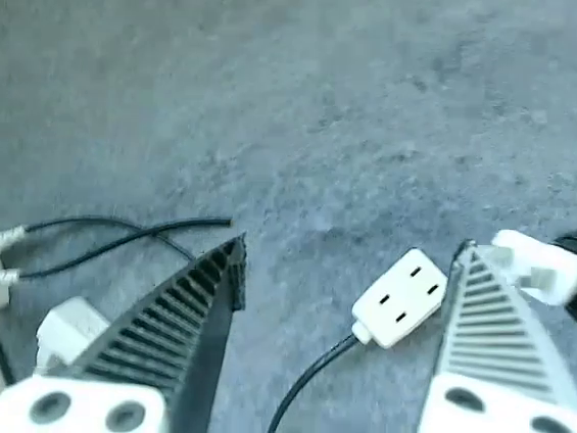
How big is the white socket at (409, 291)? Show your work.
Real size ≈ 5.7 cm
Opposite edges: (358, 338), (437, 267)
Size in the image = sqrt((437 - 358)^2 + (338 - 267)^2) = 106 px
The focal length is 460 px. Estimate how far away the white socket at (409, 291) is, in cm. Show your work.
Distance = focal length * real size / size in the image = 460 * 5.7 / 106 = 24.7 cm
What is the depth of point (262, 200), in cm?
27.7
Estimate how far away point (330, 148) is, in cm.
26.7
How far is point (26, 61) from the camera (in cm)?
31.6
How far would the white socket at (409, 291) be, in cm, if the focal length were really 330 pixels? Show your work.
Distance = focal length * real size / size in the image = 330 * 5.7 / 106 = 17.7 cm
